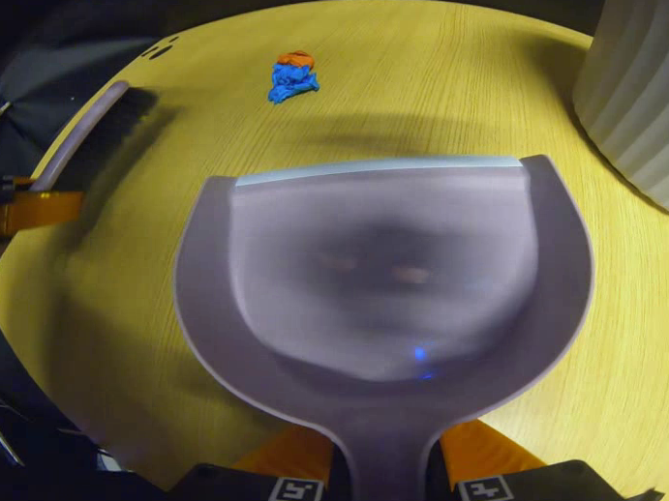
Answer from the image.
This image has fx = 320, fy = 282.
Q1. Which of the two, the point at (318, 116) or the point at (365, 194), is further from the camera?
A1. The point at (318, 116)

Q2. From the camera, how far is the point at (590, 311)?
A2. 11.6 cm

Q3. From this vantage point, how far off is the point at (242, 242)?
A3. 16.9 cm

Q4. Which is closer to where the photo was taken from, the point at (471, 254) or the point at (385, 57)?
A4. The point at (471, 254)

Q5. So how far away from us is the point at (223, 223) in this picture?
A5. 16.9 cm

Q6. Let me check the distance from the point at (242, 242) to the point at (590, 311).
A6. 19.4 cm

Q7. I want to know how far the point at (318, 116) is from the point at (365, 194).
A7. 10.2 cm

